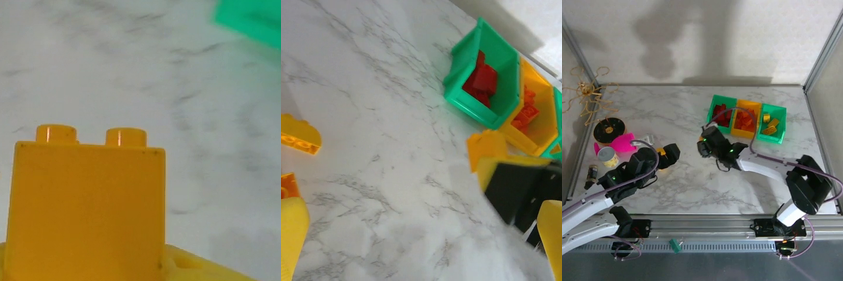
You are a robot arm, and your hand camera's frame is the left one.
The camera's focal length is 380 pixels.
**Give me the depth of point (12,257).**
7.2 centimetres

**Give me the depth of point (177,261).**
8.5 centimetres

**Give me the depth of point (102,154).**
7.8 centimetres

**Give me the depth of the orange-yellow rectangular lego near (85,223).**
7.4 centimetres

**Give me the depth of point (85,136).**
21.8 centimetres

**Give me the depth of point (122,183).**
7.7 centimetres

